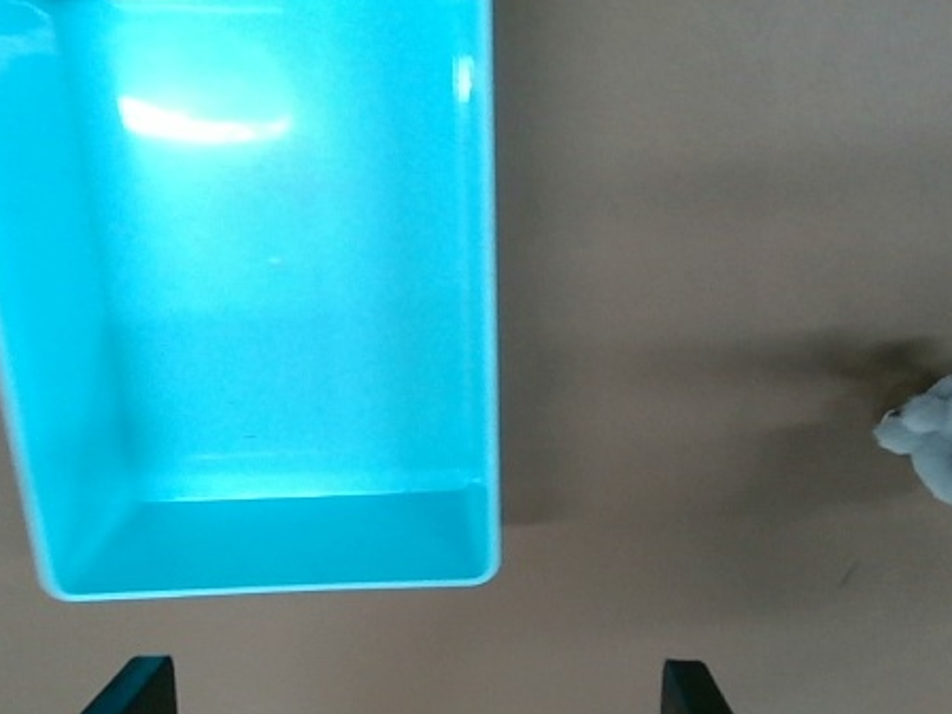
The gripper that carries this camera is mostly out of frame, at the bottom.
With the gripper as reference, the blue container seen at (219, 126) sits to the left.
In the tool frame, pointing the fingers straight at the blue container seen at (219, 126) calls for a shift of 12.9 cm to the left and 18.6 cm up.
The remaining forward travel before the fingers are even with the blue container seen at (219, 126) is 30.9 cm.
